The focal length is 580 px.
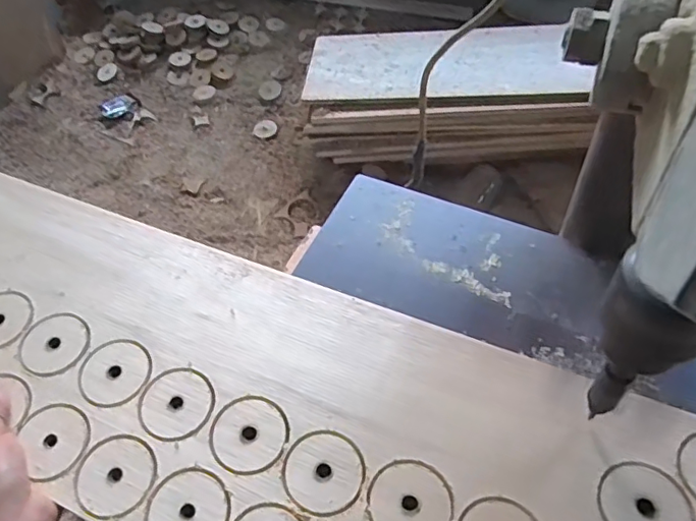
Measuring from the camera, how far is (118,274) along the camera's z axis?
1.626 ft

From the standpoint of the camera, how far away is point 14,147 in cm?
126.4

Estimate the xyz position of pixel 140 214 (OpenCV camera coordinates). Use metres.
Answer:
(-0.422, -0.094, 1.145)

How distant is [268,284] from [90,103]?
3.604ft

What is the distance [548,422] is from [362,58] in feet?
3.165

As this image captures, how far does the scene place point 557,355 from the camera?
1.503 feet

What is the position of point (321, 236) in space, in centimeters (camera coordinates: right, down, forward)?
(-2.5, -2.2, 53.7)

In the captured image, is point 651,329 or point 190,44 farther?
point 190,44

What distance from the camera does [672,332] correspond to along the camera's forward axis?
290mm

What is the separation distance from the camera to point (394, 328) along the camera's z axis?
1.508 feet

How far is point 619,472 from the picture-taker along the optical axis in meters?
0.392

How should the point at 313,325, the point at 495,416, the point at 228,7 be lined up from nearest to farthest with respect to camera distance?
the point at 495,416, the point at 313,325, the point at 228,7

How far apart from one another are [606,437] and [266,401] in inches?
9.28

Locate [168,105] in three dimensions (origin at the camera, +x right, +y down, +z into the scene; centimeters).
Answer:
(-43.5, -37.6, 136.8)

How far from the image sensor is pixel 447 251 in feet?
1.722

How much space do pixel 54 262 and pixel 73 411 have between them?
147 millimetres

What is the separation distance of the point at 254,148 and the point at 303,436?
3.138ft

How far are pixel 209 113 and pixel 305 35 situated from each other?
1.251 feet

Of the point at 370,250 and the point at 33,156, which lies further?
the point at 33,156

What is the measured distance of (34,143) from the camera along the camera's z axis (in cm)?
127.5

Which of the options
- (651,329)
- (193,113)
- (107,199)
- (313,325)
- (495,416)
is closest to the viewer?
(651,329)

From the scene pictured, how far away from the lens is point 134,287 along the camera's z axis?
0.489 metres
